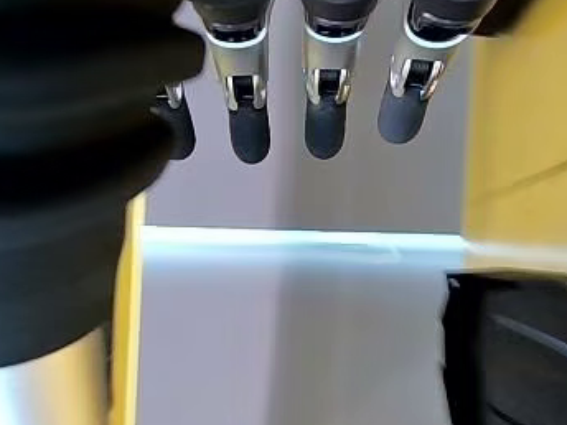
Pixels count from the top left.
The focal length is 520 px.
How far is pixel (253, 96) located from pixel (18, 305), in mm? My estimate is 144mm.
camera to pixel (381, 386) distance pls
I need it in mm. About 807mm.
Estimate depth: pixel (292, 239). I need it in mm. Close to 837mm.
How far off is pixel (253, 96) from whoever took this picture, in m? Around 0.195m.
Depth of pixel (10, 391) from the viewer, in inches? The depth is 2.9in.
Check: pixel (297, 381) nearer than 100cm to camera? Yes
